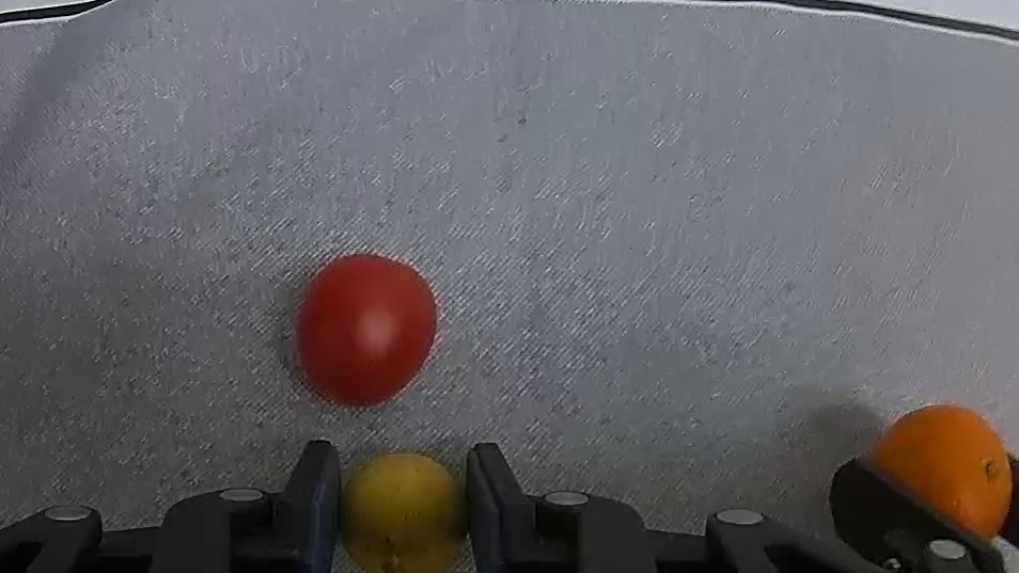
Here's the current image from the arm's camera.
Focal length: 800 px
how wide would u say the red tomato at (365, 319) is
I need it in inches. 1.2in
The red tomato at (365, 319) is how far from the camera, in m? 0.170m
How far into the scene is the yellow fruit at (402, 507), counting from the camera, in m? 0.140m
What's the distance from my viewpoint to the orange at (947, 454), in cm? 14.3cm
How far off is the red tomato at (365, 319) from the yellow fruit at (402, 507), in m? 0.045m
